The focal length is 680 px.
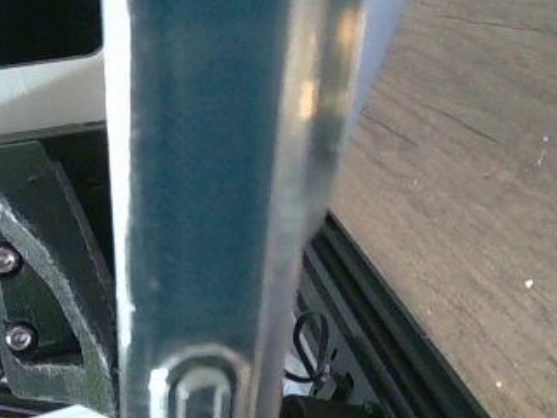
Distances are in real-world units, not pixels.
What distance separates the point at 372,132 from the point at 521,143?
0.612 ft

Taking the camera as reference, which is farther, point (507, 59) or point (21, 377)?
point (507, 59)

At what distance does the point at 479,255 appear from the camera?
41.5 centimetres

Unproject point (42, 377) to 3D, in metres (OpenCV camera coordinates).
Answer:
(-0.053, 0.038, 0.143)

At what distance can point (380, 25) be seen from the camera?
2.035 feet

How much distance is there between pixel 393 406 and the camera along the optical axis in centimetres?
44.7

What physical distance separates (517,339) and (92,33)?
0.282 meters

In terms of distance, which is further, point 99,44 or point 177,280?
point 99,44

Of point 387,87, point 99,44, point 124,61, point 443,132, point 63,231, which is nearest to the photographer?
point 124,61

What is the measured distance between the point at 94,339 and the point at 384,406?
14.46 inches

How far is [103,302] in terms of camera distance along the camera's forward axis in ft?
0.389

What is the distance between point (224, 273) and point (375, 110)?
0.554m

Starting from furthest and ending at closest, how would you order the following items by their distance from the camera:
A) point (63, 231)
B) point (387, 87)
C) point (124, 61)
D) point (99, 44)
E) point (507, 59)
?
point (387, 87) > point (507, 59) > point (99, 44) > point (63, 231) > point (124, 61)

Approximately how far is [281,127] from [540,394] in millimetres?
341

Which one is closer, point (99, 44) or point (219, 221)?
point (219, 221)

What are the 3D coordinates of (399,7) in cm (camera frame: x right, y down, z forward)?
(9.9, -16.8, 61.3)

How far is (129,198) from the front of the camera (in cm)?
4.2

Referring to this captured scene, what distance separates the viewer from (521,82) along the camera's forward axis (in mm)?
423

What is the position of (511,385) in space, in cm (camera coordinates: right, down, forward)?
(11.9, 9.2, 36.2)

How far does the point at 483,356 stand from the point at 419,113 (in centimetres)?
20.1

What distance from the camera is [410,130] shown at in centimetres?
52.4

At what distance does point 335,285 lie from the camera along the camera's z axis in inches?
22.47

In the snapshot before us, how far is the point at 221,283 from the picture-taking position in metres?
0.044
